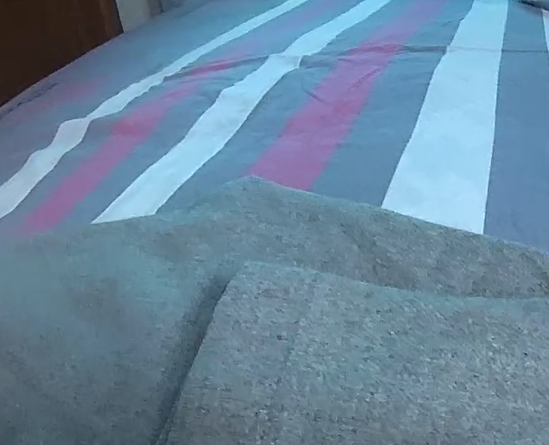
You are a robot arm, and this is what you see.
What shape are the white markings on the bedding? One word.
Stripes
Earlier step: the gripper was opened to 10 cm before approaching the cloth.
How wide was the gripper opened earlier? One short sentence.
The gripper was opened to 10 cm.
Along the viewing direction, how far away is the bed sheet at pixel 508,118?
35.5 centimetres
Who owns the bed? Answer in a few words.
Can't tell from the photo.
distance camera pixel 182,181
37.9 centimetres
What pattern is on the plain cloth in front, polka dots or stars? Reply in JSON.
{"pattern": "neither", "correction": "the cloth in front is plain grey, with no dots or stars"}
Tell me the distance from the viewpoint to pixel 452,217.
26.3 centimetres
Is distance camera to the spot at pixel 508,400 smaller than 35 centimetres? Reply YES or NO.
YES
